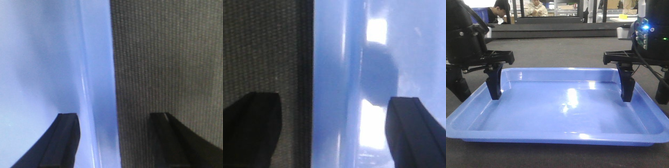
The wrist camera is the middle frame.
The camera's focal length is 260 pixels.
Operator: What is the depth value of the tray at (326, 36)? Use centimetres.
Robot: 10.7 centimetres, roughly.
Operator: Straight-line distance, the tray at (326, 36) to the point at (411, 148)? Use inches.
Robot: I'd say 2.1 inches.
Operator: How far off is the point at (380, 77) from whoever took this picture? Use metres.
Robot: The depth is 0.130 metres.
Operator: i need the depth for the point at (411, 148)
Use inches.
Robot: 3.3 inches from the camera.
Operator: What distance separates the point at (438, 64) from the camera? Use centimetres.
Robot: Approximately 13.0 centimetres.
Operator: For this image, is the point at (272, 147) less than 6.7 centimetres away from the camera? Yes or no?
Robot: no
